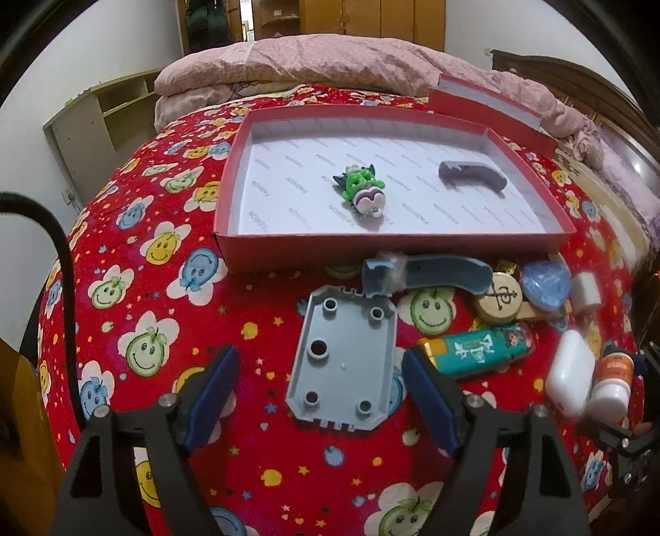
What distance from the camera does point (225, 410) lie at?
10.4cm

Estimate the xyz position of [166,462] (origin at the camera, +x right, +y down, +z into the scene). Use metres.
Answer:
(-0.040, 0.047, 0.044)

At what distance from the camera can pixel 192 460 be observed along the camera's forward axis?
88mm

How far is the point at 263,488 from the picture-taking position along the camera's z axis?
84mm

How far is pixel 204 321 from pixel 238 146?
0.134 m

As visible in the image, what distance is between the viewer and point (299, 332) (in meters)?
0.125

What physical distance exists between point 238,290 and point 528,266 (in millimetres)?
191

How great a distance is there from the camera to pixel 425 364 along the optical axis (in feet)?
0.304

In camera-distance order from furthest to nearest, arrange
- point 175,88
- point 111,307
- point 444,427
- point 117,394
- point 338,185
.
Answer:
point 175,88, point 338,185, point 111,307, point 117,394, point 444,427

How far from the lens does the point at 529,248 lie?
0.135 m

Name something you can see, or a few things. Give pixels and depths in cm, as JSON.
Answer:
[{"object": "red shallow box", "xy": [231, 173], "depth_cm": 15.2}, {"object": "grey plastic plate", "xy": [345, 364], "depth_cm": 11.4}, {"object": "round wooden token", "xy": [499, 297], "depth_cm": 11.8}, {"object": "teal lighter", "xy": [478, 351], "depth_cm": 10.6}, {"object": "blue-grey handle", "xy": [429, 274], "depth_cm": 13.0}]

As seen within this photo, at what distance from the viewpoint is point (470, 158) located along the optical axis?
0.739 feet

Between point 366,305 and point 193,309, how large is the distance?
9.6 centimetres

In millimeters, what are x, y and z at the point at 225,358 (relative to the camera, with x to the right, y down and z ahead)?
(-40, 33, 100)

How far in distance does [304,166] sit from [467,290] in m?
0.156

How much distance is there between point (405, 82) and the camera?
54.4 centimetres

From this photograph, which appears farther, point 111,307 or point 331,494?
point 111,307

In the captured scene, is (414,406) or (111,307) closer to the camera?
(414,406)
